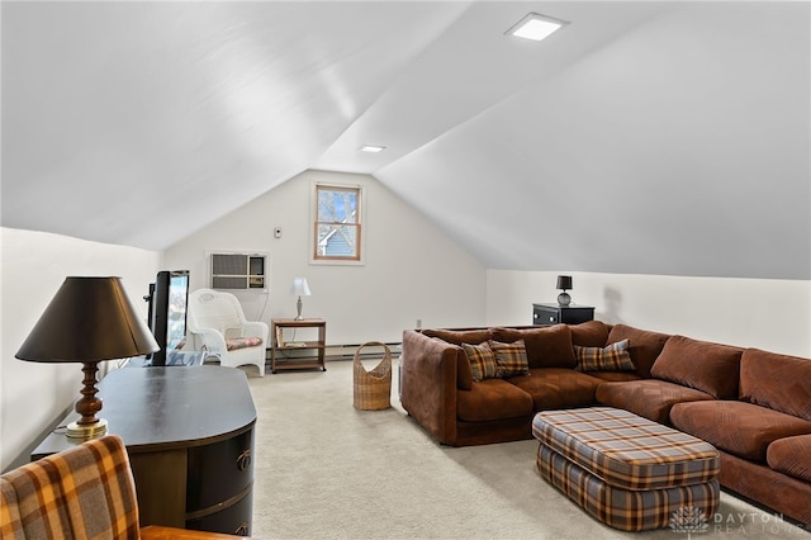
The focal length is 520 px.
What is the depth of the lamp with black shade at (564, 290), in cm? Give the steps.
Edge pixels: (564, 275), (564, 306)
Real span ≈ 35.2 cm
Span in the image = 306 - 275 = 31 px
Distance = focal length * real span / span in the image = 520 * 35.2 / 31 = 590.5 cm
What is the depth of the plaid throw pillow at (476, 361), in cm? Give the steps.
Edge pixels: (467, 343), (481, 381)
Real span ≈ 33.7 cm
Span in the image = sqrt((481 - 467)^2 + (381 - 343)^2) = 40 px
Distance = focal length * real span / span in the image = 520 * 33.7 / 40 = 438.1 cm
